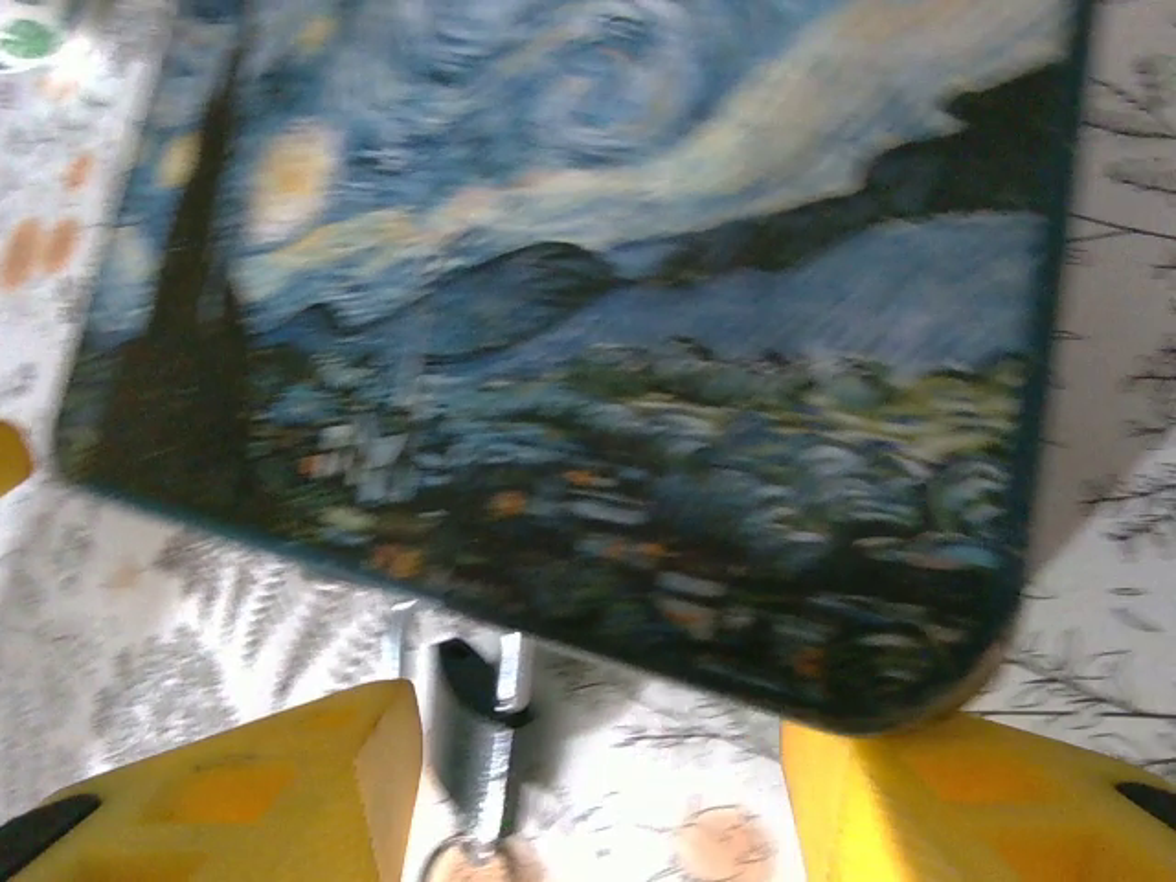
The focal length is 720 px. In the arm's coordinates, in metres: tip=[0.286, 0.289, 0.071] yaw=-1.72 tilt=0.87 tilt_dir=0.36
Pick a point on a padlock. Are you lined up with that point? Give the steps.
Padlock: pixel (474, 723)
Spot straight below the gripper: (745, 691)
Gap right in the image: about -0.056 m
Gap up in the image: about -0.006 m
Image right, in the arm's axes = (cos(yaw), sin(yaw)) = (cos(-1.72), sin(-1.72)) = (-0.149, -0.989)
Image up, in the arm's axes = (-sin(yaw), cos(yaw)) = (0.989, -0.149)
Move = gap right * image right + gap up * image up = -0.056 * (-0.149, -0.989) + (-0.006) * (0.989, -0.149) = (0.002, 0.056) m
Goal = tip + move = (0.286, 0.289) + (0.002, 0.056) = (0.288, 0.345) m
Length of the move = sqrt(0.002^2 + 0.056^2) = 0.056 m
Lined up (within 0.02 m)? 0.056 >= 0.02, so no
